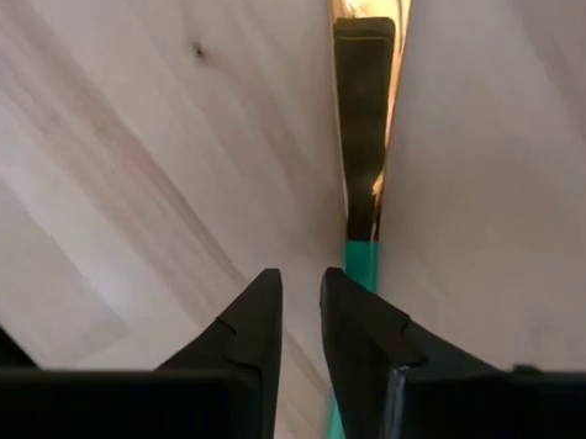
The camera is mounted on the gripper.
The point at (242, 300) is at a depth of 80 mm.
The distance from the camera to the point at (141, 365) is 142 mm.
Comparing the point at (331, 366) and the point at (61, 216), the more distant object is the point at (61, 216).
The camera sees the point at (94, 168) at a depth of 118 mm.
